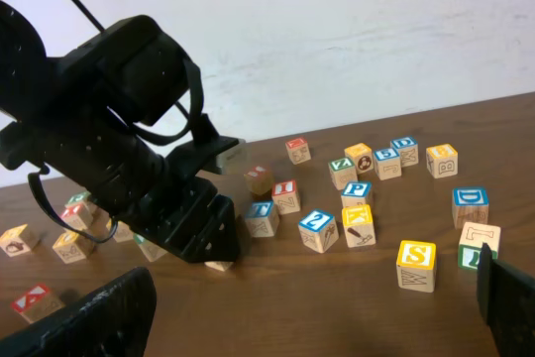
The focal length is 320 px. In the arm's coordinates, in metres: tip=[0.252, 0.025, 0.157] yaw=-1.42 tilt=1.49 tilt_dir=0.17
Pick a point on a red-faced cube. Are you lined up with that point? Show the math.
Red-faced cube: at (285, 196)
Where the gripper would land if lowered vertically: below the picture
Offset right in the picture ≈ -0.066 m
Offset up in the picture ≈ 0.272 m
Picture right, in the arm's axes = (cos(yaw), sin(yaw)) = (cos(-1.42), sin(-1.42)) = (0.150, -0.989)
Picture up, in the arm's axes = (-sin(yaw), cos(yaw)) = (0.989, 0.150)
Move = offset right × picture right + offset up × picture up = -0.066 × (0.150, -0.989) + 0.272 × (0.989, 0.150) = (0.259, 0.106) m
New position = tip + move = (0.252, 0.025) + (0.259, 0.106) = (0.511, 0.131) m
Length of the move = √(0.259² + 0.106²) = 0.280 m
Lined up (within 0.02 m)? 0.280 ≥ 0.02, so no
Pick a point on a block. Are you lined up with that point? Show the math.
Block: at (417, 252)
Where the gripper would land if lowered vertically: below the picture
Offset right in the picture ≈ 0.061 m
Offset up in the picture ≈ 0.142 m
Picture right, in the arm's axes = (cos(yaw), sin(yaw)) = (cos(-1.42), sin(-1.42)) = (0.150, -0.989)
Picture up, in the arm's axes = (-sin(yaw), cos(yaw)) = (0.989, 0.150)
Move = offset right × picture right + offset up × picture up = 0.061 × (0.150, -0.989) + 0.142 × (0.989, 0.150) = (0.150, -0.039) m
New position = tip + move = (0.252, 0.025) + (0.150, -0.039) = (0.402, -0.014) m
Length of the move = √(0.150² + (-0.039)²) = 0.155 m
Lined up (within 0.02 m)? 0.155 ≥ 0.02, so no
